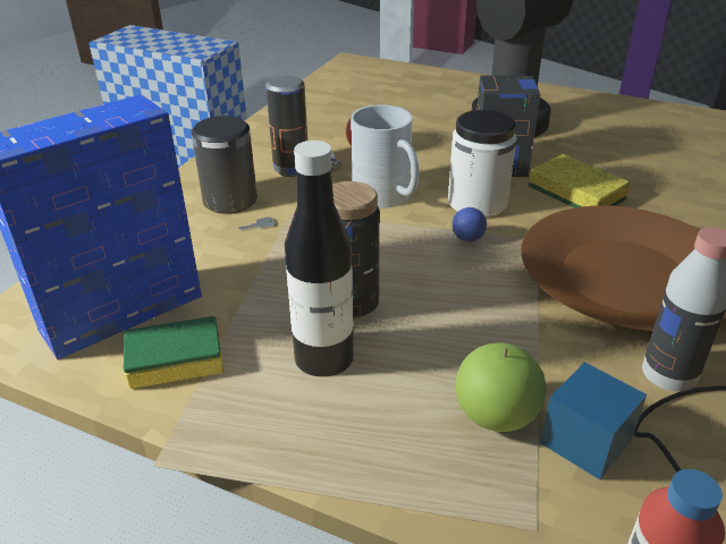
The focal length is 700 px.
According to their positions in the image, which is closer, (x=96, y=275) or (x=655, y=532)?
(x=655, y=532)

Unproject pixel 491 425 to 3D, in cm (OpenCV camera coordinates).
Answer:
(11.0, 13.2, 60.2)

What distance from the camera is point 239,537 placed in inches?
51.72

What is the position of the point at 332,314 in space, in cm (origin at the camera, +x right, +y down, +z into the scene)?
(-2.8, 3.9, 64.3)

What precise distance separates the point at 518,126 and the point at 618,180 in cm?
15.2

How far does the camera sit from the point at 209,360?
2.222ft

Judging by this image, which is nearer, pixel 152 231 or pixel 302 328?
pixel 302 328

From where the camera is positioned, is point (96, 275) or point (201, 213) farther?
point (201, 213)

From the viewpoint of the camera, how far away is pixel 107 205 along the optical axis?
66.5 cm

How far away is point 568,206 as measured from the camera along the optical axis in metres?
0.942

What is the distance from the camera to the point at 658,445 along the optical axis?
24.15 inches

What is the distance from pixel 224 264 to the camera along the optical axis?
84.1 centimetres

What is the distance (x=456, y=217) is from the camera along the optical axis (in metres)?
0.858

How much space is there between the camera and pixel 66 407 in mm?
660

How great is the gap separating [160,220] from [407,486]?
357 mm

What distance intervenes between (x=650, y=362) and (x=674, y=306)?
7.4cm

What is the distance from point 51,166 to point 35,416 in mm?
1128
